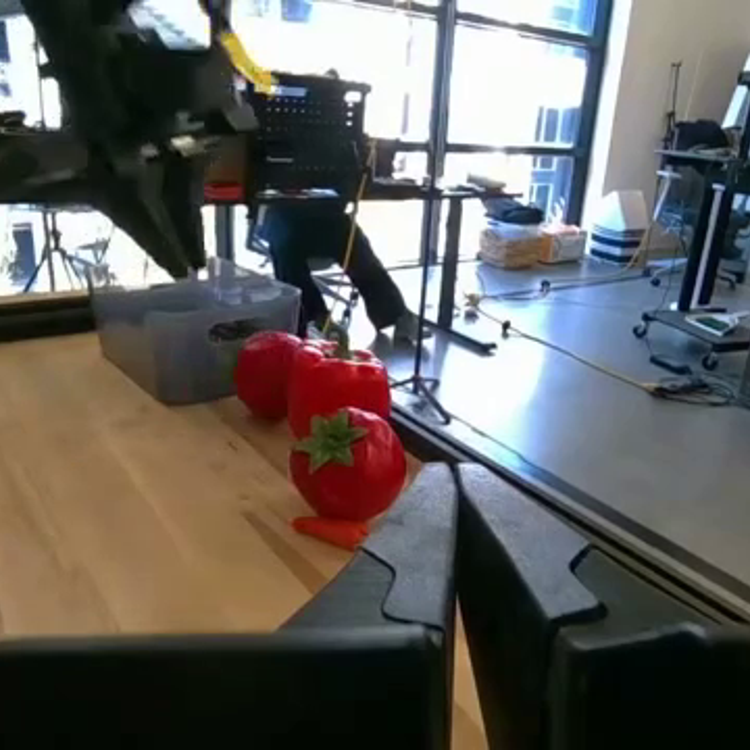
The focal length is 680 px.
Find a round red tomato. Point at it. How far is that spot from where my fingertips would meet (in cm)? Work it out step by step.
Where the fingertips would meet: pixel (467, 493), depth ≈ 10.9 cm
Round red tomato: pixel (348, 461), depth ≈ 38.6 cm
Forward = object depth − fingertip depth = 38.6 − 10.9 = 27.7 cm
Right of the fingertips ≈ -4.1 cm
Down from the fingertips ≈ 2.9 cm
Total distance = √(forward² + right² + down²) = √(27.7² + (-4.1)² + 2.9²) = 28.2 cm
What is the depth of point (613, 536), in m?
0.403
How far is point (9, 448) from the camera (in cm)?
47.4
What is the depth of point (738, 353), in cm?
348.7
